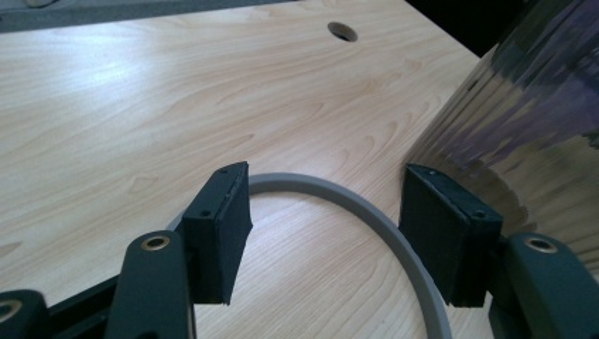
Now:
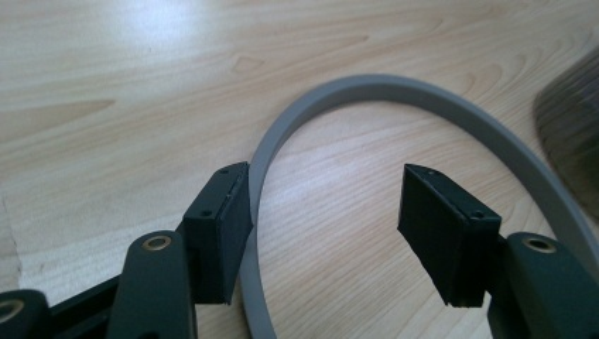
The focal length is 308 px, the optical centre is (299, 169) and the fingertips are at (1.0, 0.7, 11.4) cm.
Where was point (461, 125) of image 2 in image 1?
[333, 200]
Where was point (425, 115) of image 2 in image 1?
[301, 197]
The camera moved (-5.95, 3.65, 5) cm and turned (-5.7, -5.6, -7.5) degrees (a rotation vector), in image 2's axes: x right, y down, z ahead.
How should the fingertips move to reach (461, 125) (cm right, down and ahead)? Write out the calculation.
Match in image 1: (333, 200)
Lens distortion: small
With the camera's turn undone = (333, 200) rotated by (5.7, 5.6, 7.5) degrees = (361, 176)
Shift in x = 361 - 461 = -100 px
Pixels from centre = 361 - 299 = 62 px
Depth = (focal length * move right - pixels from centre * move ahead) / shift = (308 * (-5.95) - 62 * 5) / (-100) = (-1832.6 - 310) / (-100) = -2142.6 / (-100) = 21.4 cm
Right of the camera = (x - centre x) * depth / focal length = (461 - 299) * 21.4 / 308 = 11.3 cm
Down from the camera = (y - centre y) * depth / focal length = (125 - 169) * 21.4 / 308 = -3.1 cm
Offset = (right, down, depth) - fingertips = (11.3, -3.1, 21.4) - (1.0, 0.7, 11.4) = (10.3, -3.8, 10.0) cm
Would the fingertips close on that exact spot? no
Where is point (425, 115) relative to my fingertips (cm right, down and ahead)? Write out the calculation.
Match in image 1: (301, 197)
Lens distortion: small
With the camera's turn undone = (301, 197) rotated by (5.7, 5.6, 7.5) degrees = (329, 168)
Shift in x = 329 - 425 = -96 px
Pixels from centre = 329 - 299 = 30 px
Depth = (focal length * move right - pixels from centre * move ahead) / shift = (308 * (-5.95) - 30 * 5) / (-96) = (-1832.6 - 150) / (-96) = -1982.6 / (-96) = 20.7 cm
Right of the camera = (x - centre x) * depth / focal length = (425 - 299) * 20.7 / 308 = 8.5 cm
Down from the camera = (y - centre y) * depth / focal length = (115 - 169) * 20.7 / 308 = -3.6 cm
Offset = (right, down, depth) - fingertips = (8.5, -3.6, 20.7) - (1.0, 0.7, 11.4) = (7.5, -4.3, 9.3) cm
Would the fingertips close on that exact spot? no
